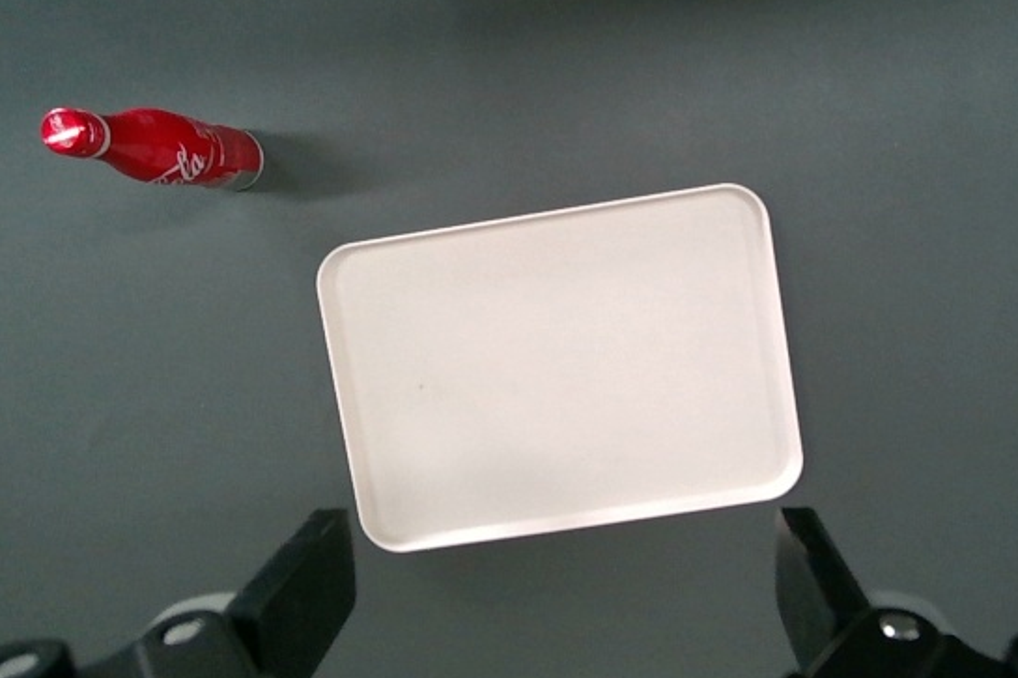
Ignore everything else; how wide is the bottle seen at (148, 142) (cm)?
4.8 cm
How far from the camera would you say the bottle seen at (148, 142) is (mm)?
470 mm
